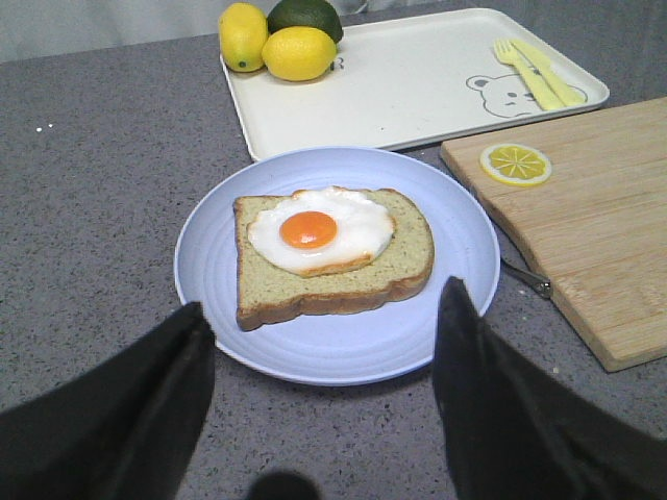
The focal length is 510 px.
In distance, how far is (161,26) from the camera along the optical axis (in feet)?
2.23

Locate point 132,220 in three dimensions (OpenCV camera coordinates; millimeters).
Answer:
(-168, -5, 428)

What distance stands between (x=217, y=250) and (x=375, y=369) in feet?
0.50

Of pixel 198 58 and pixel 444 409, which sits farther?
pixel 198 58

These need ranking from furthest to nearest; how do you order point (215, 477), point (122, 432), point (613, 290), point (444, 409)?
1. point (613, 290)
2. point (215, 477)
3. point (444, 409)
4. point (122, 432)

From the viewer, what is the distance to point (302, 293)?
1.098 ft

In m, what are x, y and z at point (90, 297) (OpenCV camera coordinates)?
(-0.175, 0.051, 0.369)

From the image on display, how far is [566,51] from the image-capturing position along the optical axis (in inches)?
24.87

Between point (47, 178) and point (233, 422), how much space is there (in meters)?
0.31

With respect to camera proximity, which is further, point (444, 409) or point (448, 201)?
point (448, 201)

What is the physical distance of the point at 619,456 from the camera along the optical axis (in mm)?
66

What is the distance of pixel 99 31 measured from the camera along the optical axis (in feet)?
2.17

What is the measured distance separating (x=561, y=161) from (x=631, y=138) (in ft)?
0.26

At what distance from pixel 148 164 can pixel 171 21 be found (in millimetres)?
289

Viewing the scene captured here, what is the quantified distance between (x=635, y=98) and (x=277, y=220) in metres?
0.42

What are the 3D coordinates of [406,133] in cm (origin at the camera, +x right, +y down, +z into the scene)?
(7.2, -9.2, 50.7)

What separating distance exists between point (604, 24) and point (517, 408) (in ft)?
2.46

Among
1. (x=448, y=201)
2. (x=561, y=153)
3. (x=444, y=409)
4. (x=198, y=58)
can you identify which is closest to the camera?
(x=444, y=409)

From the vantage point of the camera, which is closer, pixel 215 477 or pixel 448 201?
pixel 215 477

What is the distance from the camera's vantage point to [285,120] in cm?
53.3

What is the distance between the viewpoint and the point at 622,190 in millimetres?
412

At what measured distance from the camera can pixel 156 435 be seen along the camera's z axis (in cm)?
8.4

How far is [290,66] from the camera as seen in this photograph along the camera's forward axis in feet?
1.84
